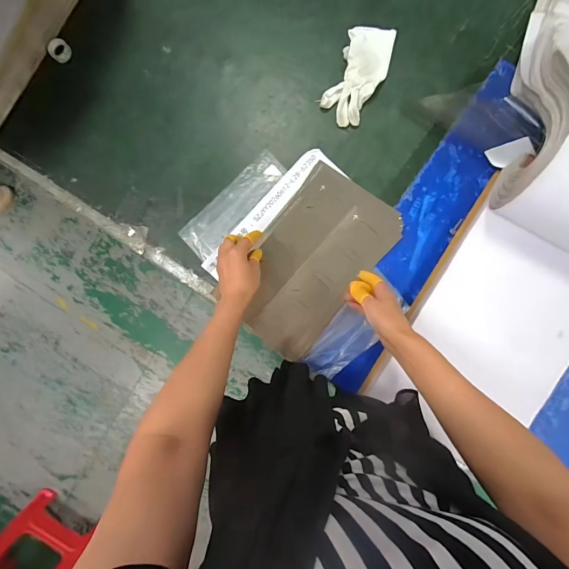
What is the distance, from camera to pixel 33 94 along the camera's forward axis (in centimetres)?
62.2

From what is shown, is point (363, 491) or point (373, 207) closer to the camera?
point (363, 491)

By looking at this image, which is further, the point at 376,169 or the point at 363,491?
the point at 376,169

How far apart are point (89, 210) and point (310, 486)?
23.96 inches

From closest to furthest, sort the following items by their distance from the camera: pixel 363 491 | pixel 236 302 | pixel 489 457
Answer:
pixel 363 491 < pixel 489 457 < pixel 236 302

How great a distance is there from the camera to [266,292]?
1.895 feet

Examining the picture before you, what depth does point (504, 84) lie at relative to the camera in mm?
566

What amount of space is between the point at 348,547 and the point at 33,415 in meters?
1.768

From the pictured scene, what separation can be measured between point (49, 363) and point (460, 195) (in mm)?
1680

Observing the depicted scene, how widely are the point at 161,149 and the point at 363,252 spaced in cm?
41.8

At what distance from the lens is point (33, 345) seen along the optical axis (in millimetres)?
1444

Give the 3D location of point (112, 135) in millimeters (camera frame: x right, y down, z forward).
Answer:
(-324, -281, 615)

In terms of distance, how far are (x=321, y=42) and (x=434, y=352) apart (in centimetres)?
56.3

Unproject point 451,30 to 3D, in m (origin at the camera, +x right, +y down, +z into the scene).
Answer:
(0.295, -0.446, 0.575)

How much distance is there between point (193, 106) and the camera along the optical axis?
0.596 meters

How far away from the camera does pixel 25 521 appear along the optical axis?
1294 mm

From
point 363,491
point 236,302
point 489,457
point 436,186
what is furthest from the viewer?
point 436,186

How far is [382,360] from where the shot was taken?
0.574m

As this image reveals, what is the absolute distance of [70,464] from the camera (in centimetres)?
143.2

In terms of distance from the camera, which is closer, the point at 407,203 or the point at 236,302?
the point at 236,302

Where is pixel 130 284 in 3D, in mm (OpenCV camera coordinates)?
(-674, -1, 1431)

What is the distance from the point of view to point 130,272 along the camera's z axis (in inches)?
55.65

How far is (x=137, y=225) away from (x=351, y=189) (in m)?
0.399
